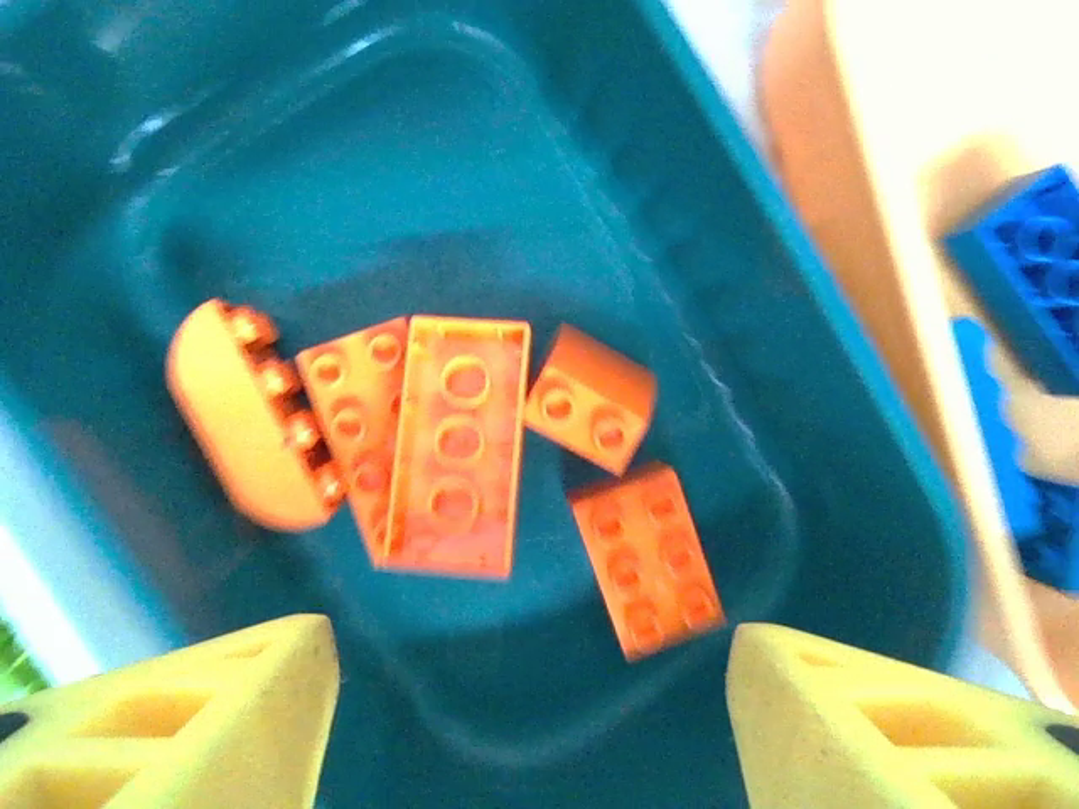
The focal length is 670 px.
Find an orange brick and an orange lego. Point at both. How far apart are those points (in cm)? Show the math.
Orange brick: pixel (466, 366), depth ≈ 17.4 cm
Orange lego: pixel (594, 396), depth ≈ 17.7 cm
Difference in the image plane ≈ 3.5 cm
Depth difference = 17.7 - 17.4 = 0.3 cm
Straight-line distance = √(difference in the image plane² + depth difference²) = √(3.5² + 0.3²) = 3.5 cm
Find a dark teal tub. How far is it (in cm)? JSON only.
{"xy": [354, 164], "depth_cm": 19.6}
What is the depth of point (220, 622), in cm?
15.5
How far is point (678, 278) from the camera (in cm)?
19.8
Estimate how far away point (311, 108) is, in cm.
19.3
